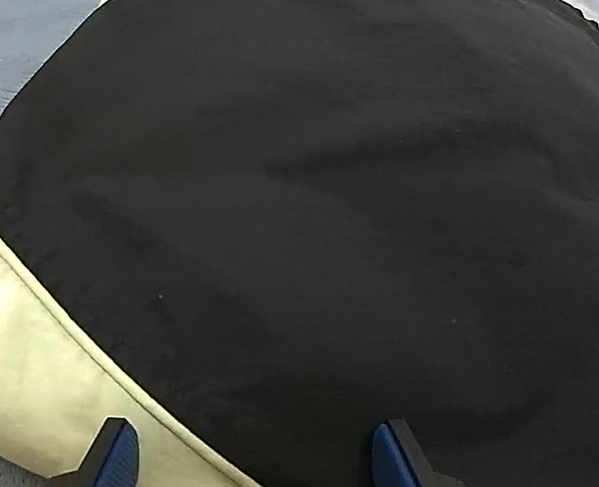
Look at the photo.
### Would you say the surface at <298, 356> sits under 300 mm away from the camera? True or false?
true

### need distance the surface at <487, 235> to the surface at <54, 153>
139 mm

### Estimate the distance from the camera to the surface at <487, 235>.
145 mm

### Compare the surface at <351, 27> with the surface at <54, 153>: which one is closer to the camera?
the surface at <54, 153>

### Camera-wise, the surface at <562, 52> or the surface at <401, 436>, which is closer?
the surface at <401, 436>

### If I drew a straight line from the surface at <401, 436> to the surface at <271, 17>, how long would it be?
180 mm

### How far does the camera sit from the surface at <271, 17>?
210 mm

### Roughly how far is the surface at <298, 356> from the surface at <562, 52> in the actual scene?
191 mm

